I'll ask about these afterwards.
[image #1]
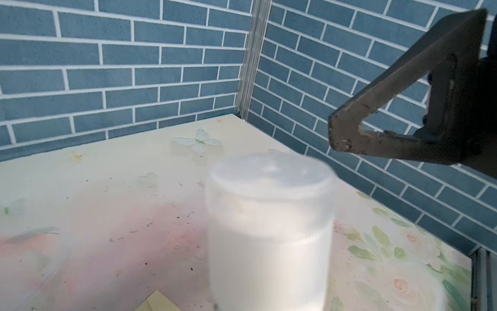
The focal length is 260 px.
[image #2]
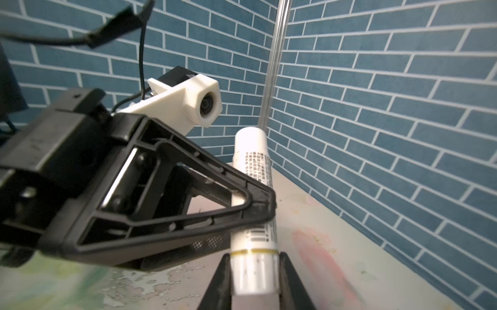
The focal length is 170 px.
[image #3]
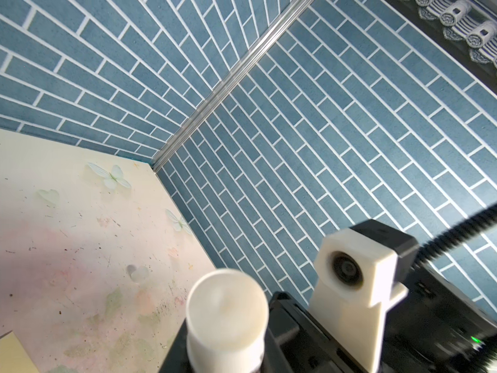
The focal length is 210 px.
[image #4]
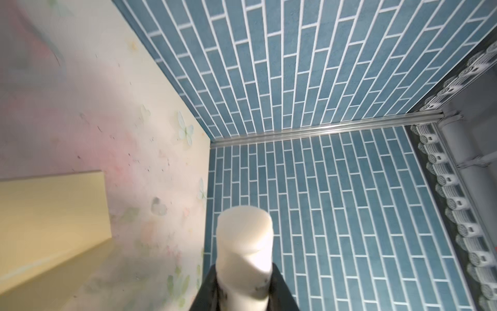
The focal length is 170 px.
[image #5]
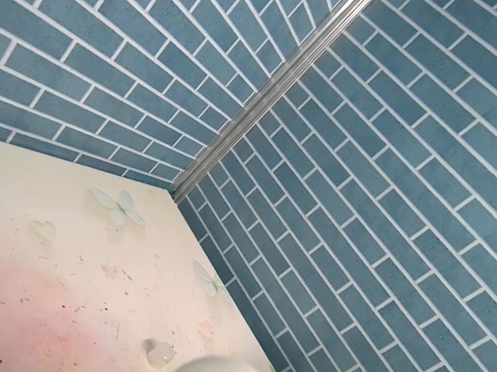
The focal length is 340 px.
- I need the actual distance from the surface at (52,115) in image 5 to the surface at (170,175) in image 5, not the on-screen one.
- Estimated: 337 mm.
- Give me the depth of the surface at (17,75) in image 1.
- Approximately 445 mm.
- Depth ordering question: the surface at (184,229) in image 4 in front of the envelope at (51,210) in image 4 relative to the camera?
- No
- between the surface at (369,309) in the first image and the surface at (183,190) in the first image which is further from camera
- The farther one is the surface at (183,190) in the first image.
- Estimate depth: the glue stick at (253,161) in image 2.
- Depth: 108 mm.
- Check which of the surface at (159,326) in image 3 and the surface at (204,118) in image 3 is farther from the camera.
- The surface at (204,118) in image 3 is deeper.
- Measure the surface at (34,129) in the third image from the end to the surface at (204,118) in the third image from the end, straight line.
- Best guess: 476 mm.
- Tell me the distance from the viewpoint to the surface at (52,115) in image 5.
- Around 518 mm.
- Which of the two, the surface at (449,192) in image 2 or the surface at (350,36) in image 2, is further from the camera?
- The surface at (350,36) in image 2, I'd say.
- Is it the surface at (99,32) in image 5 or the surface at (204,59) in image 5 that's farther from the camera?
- The farther one is the surface at (204,59) in image 5.
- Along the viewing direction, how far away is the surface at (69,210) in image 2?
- Roughly 66 mm from the viewpoint.
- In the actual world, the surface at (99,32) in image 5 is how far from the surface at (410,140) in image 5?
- About 560 mm apart.
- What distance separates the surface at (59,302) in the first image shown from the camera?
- Somewhere near 287 mm.
